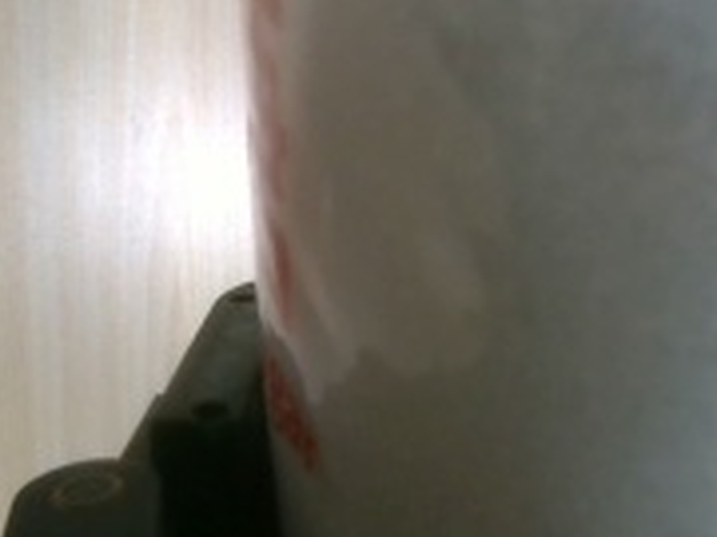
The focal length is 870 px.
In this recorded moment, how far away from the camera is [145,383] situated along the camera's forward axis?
0.24 m

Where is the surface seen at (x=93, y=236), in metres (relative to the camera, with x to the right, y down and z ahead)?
(-0.067, -0.008, 0.222)

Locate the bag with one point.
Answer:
(591,264)

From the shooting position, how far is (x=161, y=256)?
0.25 m

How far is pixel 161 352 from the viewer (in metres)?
0.25

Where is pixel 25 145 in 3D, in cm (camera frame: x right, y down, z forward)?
(-7.6, -2.8, 20.2)

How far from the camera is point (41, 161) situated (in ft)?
0.68

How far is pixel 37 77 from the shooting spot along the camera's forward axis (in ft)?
0.68

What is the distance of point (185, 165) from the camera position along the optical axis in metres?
0.27

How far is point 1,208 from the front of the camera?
19.4 centimetres

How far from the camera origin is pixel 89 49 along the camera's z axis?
226 mm

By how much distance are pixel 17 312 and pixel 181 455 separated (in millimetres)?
136
